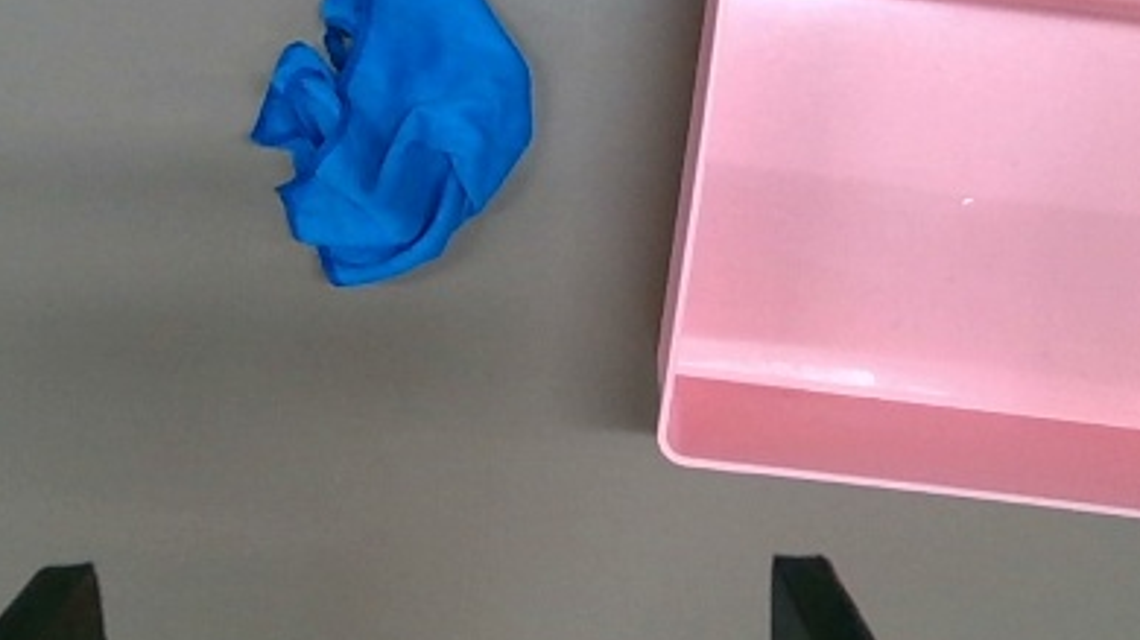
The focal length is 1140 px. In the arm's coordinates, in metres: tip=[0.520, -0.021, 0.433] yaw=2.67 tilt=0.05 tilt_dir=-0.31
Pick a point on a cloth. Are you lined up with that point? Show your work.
Cloth: pixel (404, 132)
Spot straight below the gripper: (524, 176)
Error right in the picture ≈ -0.059 m
Error up in the picture ≈ 0.027 m
Picture right, in the arm's axes = (cos(yaw), sin(yaw)) = (cos(2.67), sin(2.67)) = (-0.891, 0.454)
Picture up, in the arm's axes = (-sin(yaw), cos(yaw)) = (-0.454, -0.891)
Move = error right × picture right + error up × picture up = -0.059 × (-0.891, 0.454) + 0.027 × (-0.454, -0.891) = (0.040, -0.051) m
Goal = tip + move = (0.520, -0.021) + (0.040, -0.051) = (0.560, -0.072) m
Length of the move = √(0.040² + (-0.051)²) = 0.065 m
Lined up (within 0.02 m)? 0.065 ≥ 0.02, so no
